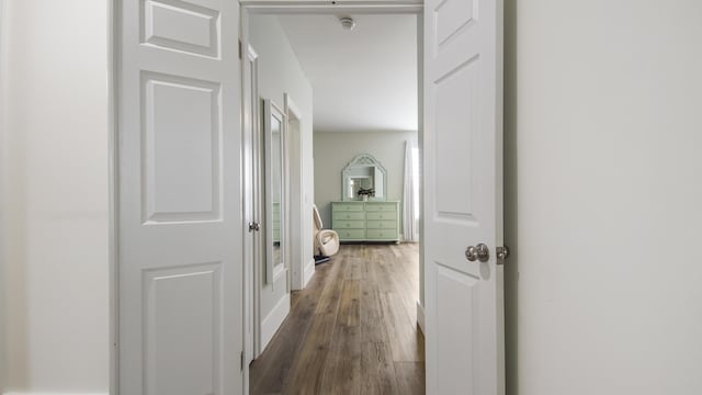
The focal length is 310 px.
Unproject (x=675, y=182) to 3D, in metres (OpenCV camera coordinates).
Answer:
(0.60, -0.03, 0.58)

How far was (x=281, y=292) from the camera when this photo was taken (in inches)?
105

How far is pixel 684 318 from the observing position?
1.86 ft

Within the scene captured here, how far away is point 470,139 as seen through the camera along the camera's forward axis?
45.2 inches

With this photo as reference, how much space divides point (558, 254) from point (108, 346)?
5.93 feet

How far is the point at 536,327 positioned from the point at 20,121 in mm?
2202

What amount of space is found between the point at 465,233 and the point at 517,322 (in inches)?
13.7

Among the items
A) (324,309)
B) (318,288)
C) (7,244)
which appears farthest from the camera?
(318,288)

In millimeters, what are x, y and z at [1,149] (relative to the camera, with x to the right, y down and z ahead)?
(-1518, -207, 1367)

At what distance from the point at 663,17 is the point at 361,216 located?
248 inches

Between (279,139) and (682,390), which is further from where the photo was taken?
(279,139)

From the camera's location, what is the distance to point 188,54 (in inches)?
53.6

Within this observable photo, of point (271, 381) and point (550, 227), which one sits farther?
point (271, 381)

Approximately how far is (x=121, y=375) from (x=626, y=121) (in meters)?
1.88

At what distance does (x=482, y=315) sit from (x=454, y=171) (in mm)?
533

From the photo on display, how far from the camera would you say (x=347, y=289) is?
3.52m

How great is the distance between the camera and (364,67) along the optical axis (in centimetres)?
370

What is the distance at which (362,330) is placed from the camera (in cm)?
241

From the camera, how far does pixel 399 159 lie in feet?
24.2

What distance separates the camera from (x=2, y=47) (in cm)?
136

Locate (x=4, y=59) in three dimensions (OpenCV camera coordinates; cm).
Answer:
(-150, -60, 136)

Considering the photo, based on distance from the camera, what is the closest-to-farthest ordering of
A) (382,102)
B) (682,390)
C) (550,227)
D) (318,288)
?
(682,390)
(550,227)
(318,288)
(382,102)

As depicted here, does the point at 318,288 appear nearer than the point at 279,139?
No
